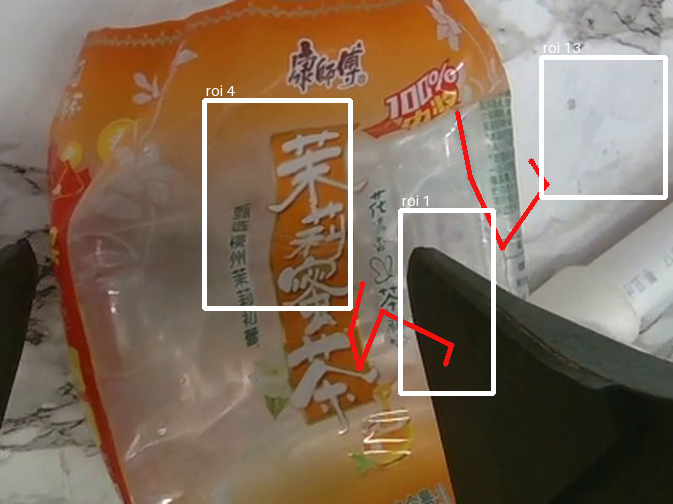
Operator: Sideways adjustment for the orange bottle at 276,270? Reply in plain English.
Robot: Estimate: 0.5 inches right.
